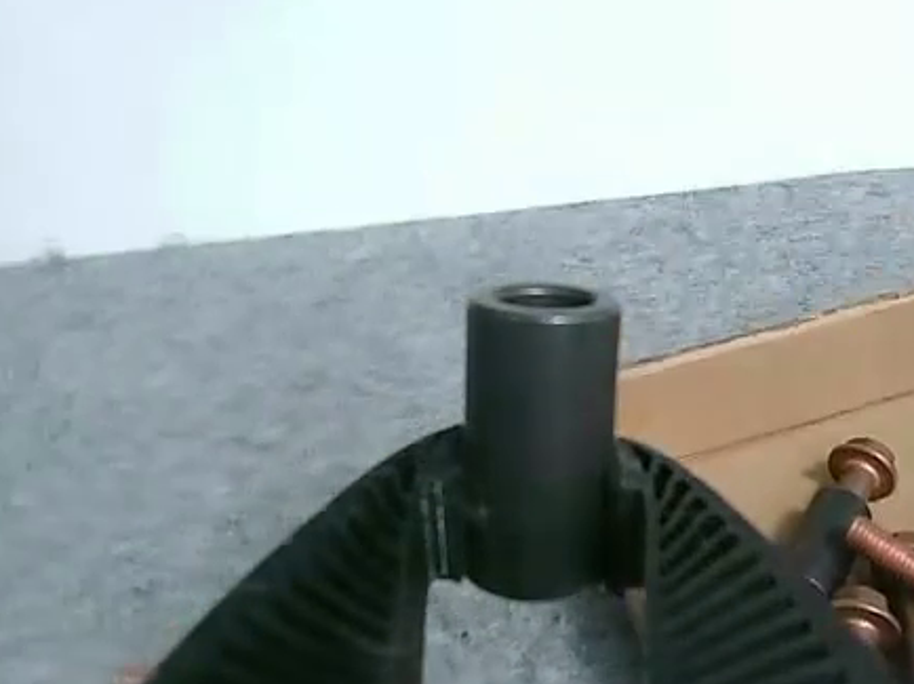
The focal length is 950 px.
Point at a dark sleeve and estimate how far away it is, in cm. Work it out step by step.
Pixel: (540, 434)
Edge pixels: (464, 439), (615, 442)
Size in pixels = √((615 − 464)² + (442 − 439)²) = 151 px
Physical size ≈ 1.9 cm
Distance = focal length × physical size ÷ size in pixels = 950 × 1.9 ÷ 151 = 12.0 cm
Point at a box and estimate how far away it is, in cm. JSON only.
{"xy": [795, 369], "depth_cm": 30.1}
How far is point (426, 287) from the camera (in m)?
0.41
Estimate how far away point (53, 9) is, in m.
0.41
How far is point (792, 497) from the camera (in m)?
0.28
